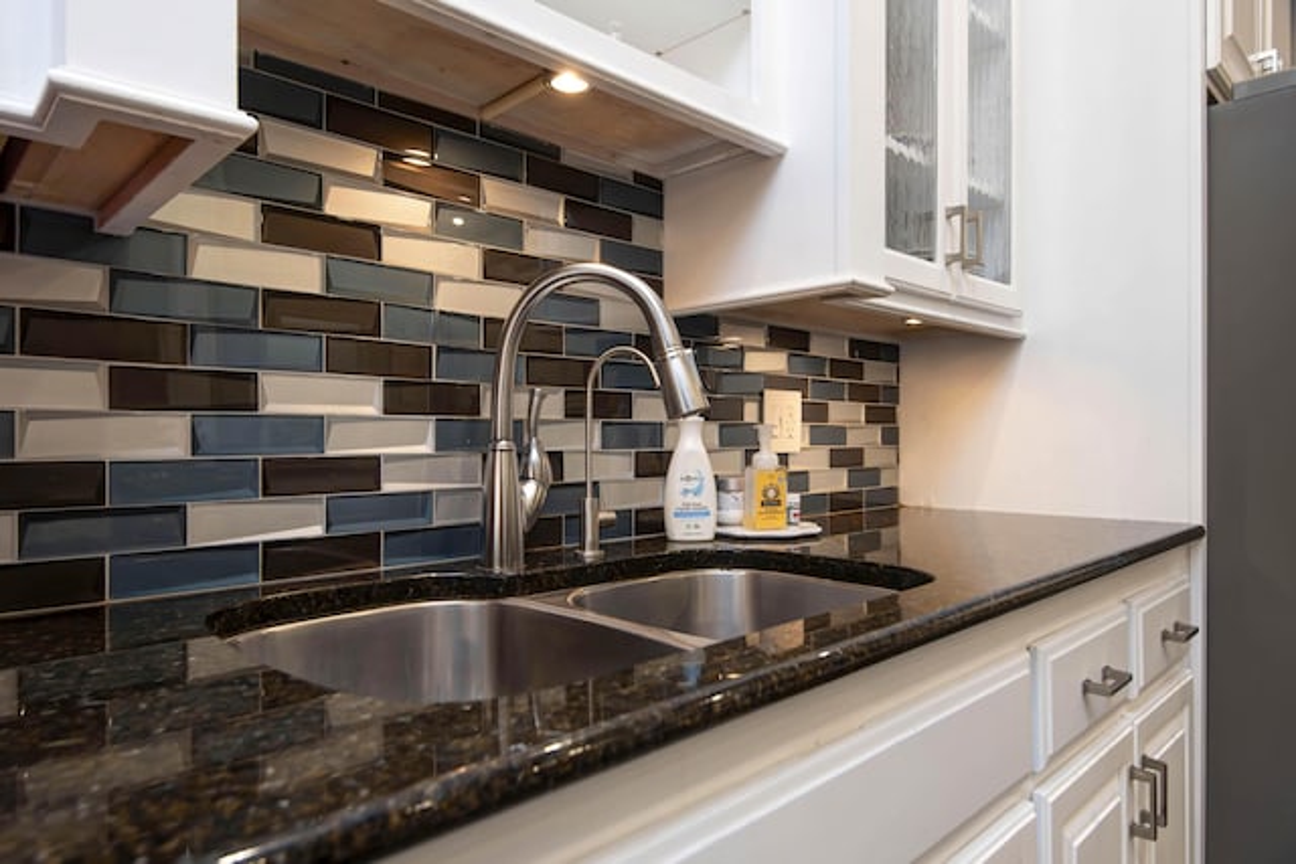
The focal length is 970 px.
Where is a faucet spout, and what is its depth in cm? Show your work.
Position in the image: (503, 381)
Edges: (482, 563), (644, 284)
Apparent size = sqrt((644 - 482)^2 + (563 - 284)^2) = 323 px
Physical size: about 37.2 cm
Depth = focal length * physical size / apparent size = 970 * 37.2 / 323 = 111.7 cm
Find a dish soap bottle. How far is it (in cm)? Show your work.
Position in the image: (689, 486)
Edges: (689, 539), (691, 417)
Apparent size = sqrt((691 - 689)^2 + (539 - 417)^2) = 122 px
Physical size: about 17.0 cm
Depth = focal length * physical size / apparent size = 970 * 17.0 / 122 = 135.2 cm
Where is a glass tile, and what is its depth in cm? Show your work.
Position in the image: (98, 531)
Edges: (19, 537), (183, 525)
Apparent size = sqrt((183 - 19)^2 + (537 - 525)^2) = 164 px
Physical size: about 15.8 cm
Depth = focal length * physical size / apparent size = 970 * 15.8 / 164 = 93.5 cm
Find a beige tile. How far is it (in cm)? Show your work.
Position in the image: (102, 436)
Edges: (19, 436), (187, 436)
Apparent size = 187 - 19 = 168 px
Physical size: about 16.1 cm
Depth = focal length * physical size / apparent size = 970 * 16.1 / 168 = 93.0 cm
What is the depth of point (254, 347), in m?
1.021
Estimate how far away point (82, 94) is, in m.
0.669
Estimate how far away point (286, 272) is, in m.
1.046
